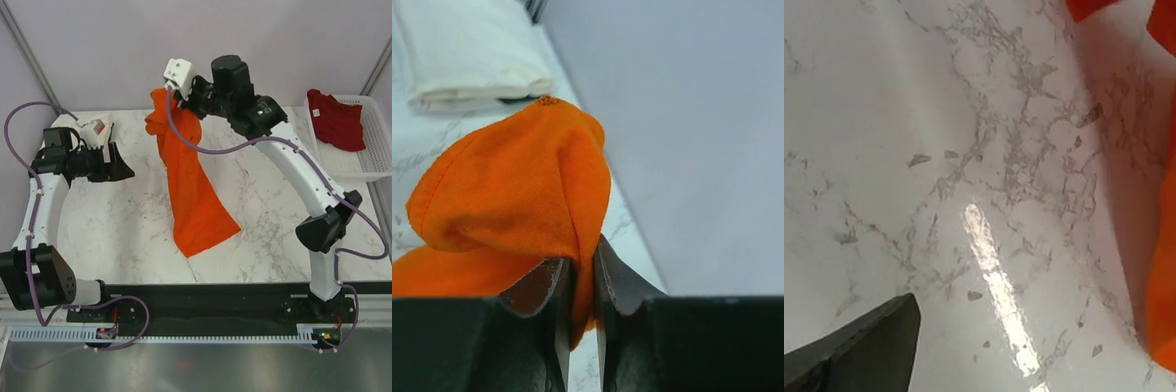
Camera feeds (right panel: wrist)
Identify whichever of pixel x=868, y=338 and pixel x=986, y=294 lies farther from the camera. Answer in JSON.
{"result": "pixel x=986, y=294"}
Does pixel x=1063, y=349 sit beyond the 10 cm mark from the camera? Answer in JSON.
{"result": true}
Find the real distance, not the image one, between pixel x=1114, y=32 and pixel x=1063, y=349. Measure in cm. Answer in JSON.
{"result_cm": 23.0}
What is the distance between the camera and pixel x=996, y=90 in cm? Answer in JSON.
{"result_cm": 35.0}
